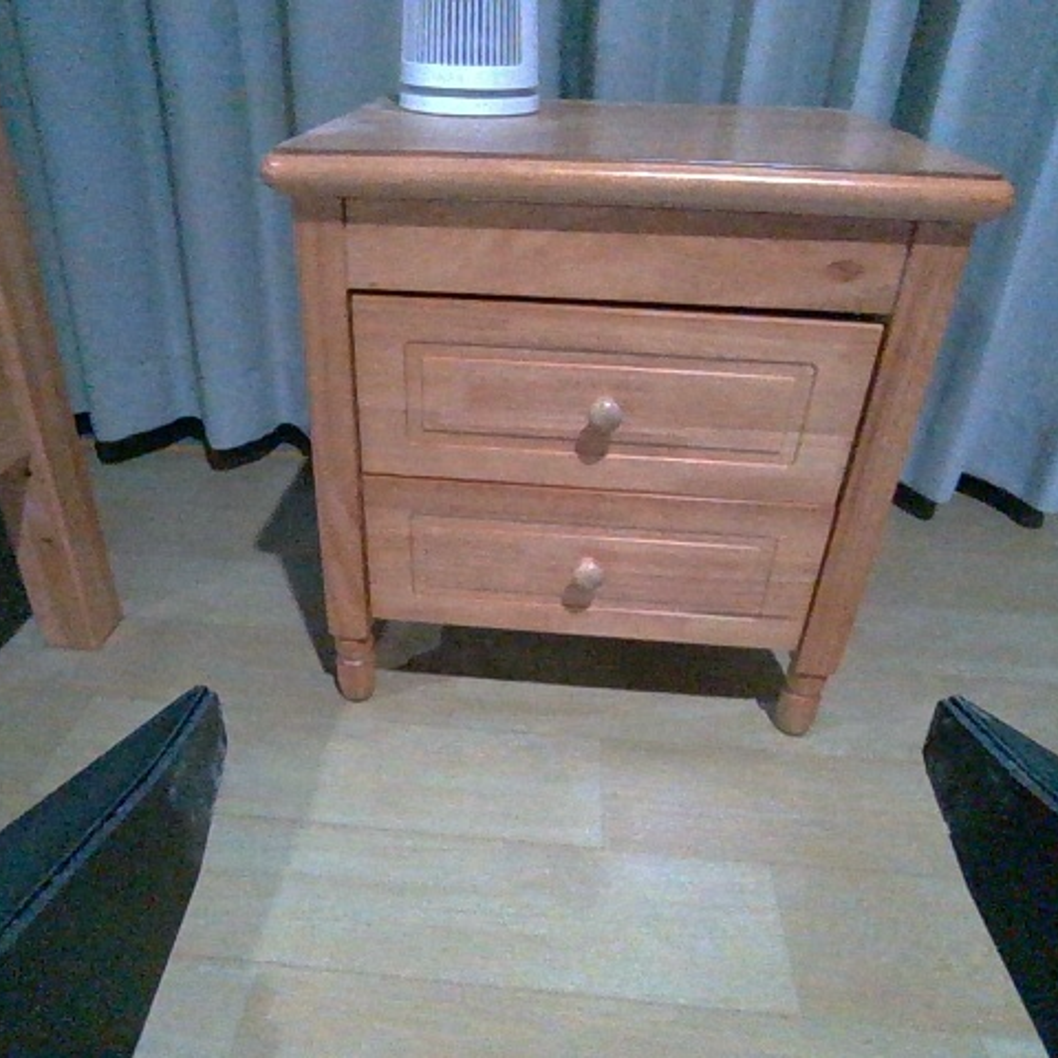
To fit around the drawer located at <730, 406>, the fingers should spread 13 cm.
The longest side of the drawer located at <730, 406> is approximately 35 cm.
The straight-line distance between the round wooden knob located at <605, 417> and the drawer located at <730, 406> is 9 cm.
